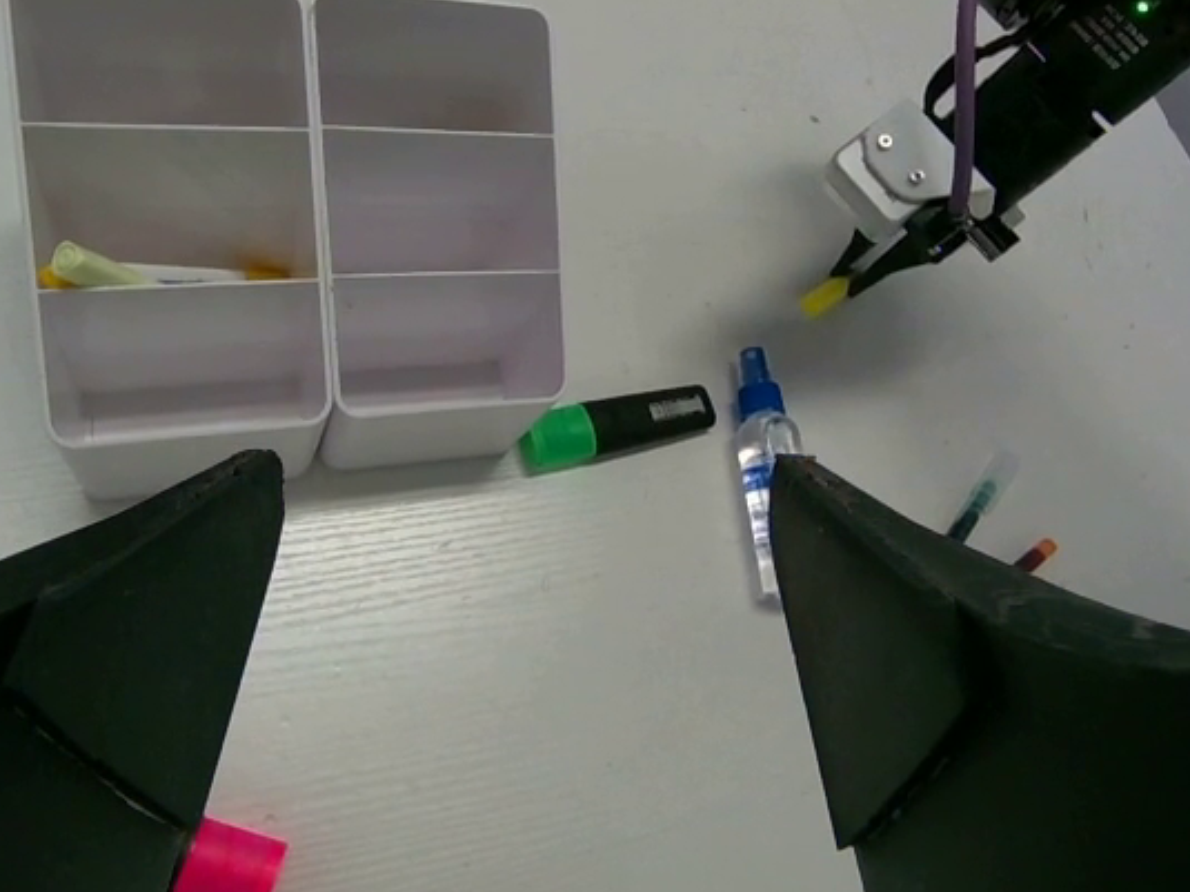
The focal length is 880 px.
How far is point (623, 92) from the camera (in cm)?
53.9
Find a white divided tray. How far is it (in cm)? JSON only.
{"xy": [172, 96], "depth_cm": 34.4}
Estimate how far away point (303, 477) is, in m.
0.380
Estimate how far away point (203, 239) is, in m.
0.360
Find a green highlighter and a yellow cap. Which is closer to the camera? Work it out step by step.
Green highlighter: at (581, 432), depth ≈ 41.4 cm
Yellow cap: at (828, 296), depth ≈ 50.3 cm
Depths: 41.4 < 50.3
Closer to the camera: green highlighter
